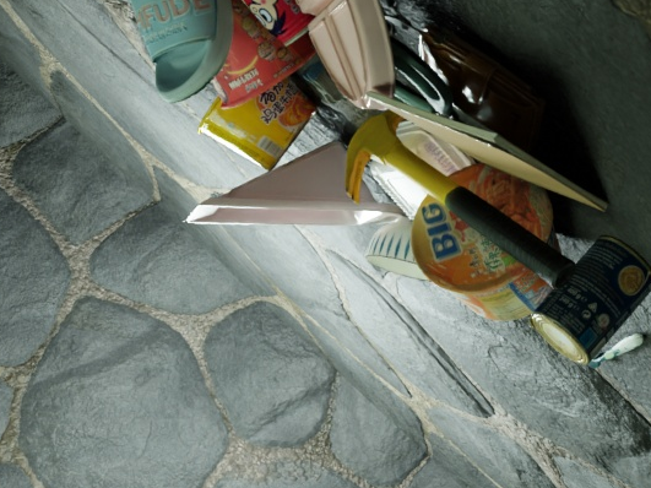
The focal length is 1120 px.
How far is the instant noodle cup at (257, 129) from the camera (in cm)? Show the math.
Edge pixels: (290, 77), (238, 154)
Real size parallel to the image plane ~ 12.2 cm
Size in the image = sqrt((290 - 238)**2 + (154 - 77)**2) = 93 px
Depth = focal length * real size / size in the image = 1120 * 12.2 / 93 = 146.9 cm
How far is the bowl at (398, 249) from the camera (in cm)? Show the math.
Edge pixels: (403, 218), (403, 276)
Real size parallel to the image plane ~ 7.8 cm
Size in the image = 276 - 218 = 58 px
Depth = focal length * real size / size in the image = 1120 * 7.8 / 58 = 150.6 cm
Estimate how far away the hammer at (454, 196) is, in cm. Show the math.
Edge pixels: (358, 126), (552, 285)
Real size parallel to the image plane ~ 25.4 cm
Size in the image = sqrt((552 - 358)**2 + (285 - 126)**2) = 251 px
Depth = focal length * real size / size in the image = 1120 * 25.4 / 251 = 113.3 cm
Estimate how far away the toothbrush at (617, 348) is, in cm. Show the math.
Edge pixels: (588, 364), (645, 336)
Real size parallel to the image plane ~ 7.5 cm
Size in the image = sqrt((645 - 588)**2 + (364 - 336)**2) = 64 px
Depth = focal length * real size / size in the image = 1120 * 7.5 / 64 = 131.2 cm
